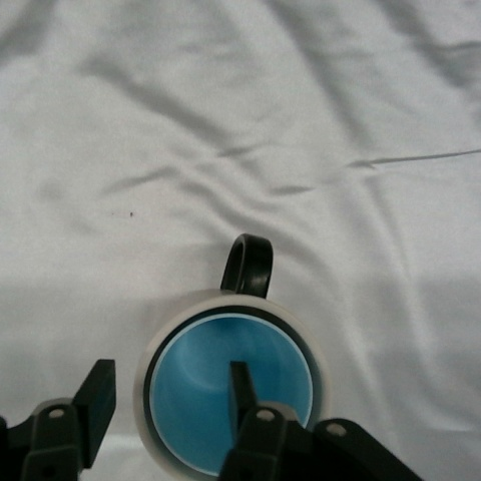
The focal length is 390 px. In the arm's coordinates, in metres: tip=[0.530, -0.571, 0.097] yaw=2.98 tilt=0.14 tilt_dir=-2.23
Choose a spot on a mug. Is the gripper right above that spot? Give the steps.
Mug: at (184, 411)
Spot straight below the gripper: (171, 369)
Gap right in the image ≈ 0.007 m
Gap up in the image ≈ -0.023 m
Image right, in the arm's axes = (cos(yaw), sin(yaw)) = (cos(2.98), sin(2.98)) = (-0.987, 0.161)
Image up, in the arm's axes = (-sin(yaw), cos(yaw)) = (-0.161, -0.987)
Move = gap right × image right + gap up × image up = 0.007 × (-0.987, 0.161) + (-0.023) × (-0.161, -0.987) = (-0.003, 0.024) m
New position = tip + move = (0.530, -0.571) + (-0.003, 0.024) = (0.527, -0.547) m
Length of the move = √((-0.003)² + 0.024²) = 0.024 m
Lined up (within 0.02 m)? 0.024 ≥ 0.02, so no
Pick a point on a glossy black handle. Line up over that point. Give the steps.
Glossy black handle: at (249, 265)
Spot straight below the gripper: (171, 369)
Gap right in the image ≈ 0.041 m
Gap up in the image ≈ 0.052 m
Image right, in the arm's axes = (cos(yaw), sin(yaw)) = (cos(2.98), sin(2.98)) = (-0.987, 0.161)
Image up, in the arm's axes = (-sin(yaw), cos(yaw)) = (-0.161, -0.987)
Move = gap right × image right + gap up × image up = 0.041 × (-0.987, 0.161) + 0.052 × (-0.161, -0.987) = (-0.049, -0.045) m
New position = tip + move = (0.530, -0.571) + (-0.049, -0.045) = (0.481, -0.616) m
Length of the move = √((-0.049)² + (-0.045)²) = 0.067 m
Already lined up (within 0.02 m)? 0.067 ≥ 0.02, so no
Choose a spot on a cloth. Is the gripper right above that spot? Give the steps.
Cloth: at (77, 154)
Spot straight below the gripper: (171, 369)
Gap right in the image ≈ -0.061 m
Gap up in the image ≈ 0.128 m
Image right, in the arm's axes = (cos(yaw), sin(yaw)) = (cos(2.98), sin(2.98)) = (-0.987, 0.161)
Image up, in the arm's axes = (-sin(yaw), cos(yaw)) = (-0.161, -0.987)
Move = gap right × image right + gap up × image up = -0.061 × (-0.987, 0.161) + 0.128 × (-0.161, -0.987) = (0.040, -0.136) m
New position = tip + move = (0.530, -0.571) + (0.040, -0.136) = (0.570, -0.707) m
Length of the move = √(0.040² + (-0.136)²) = 0.142 m
Lined up (within 0.02 m)? 0.142 ≥ 0.02, so no
